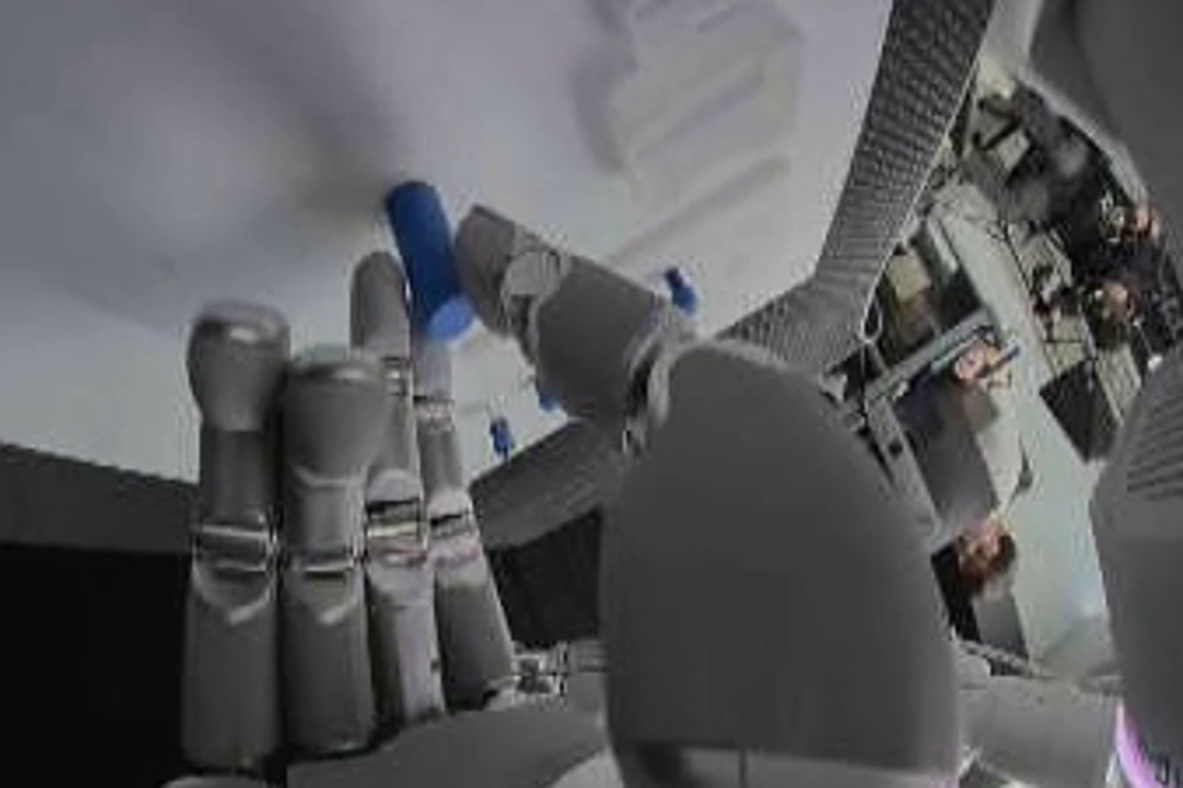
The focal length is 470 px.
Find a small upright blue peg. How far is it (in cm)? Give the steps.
Pixel: (425, 253)
Opposite edges: (408, 185), (448, 337)
Apparent span = √((448 - 408)² + (337 - 185)²) = 157 px
True span ≈ 4.1 cm
Depth = focal length × true span / apparent span = 470 × 4.1 / 157 = 12.3 cm
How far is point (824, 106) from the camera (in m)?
0.166
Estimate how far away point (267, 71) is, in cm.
9.1
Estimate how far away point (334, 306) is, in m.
0.169
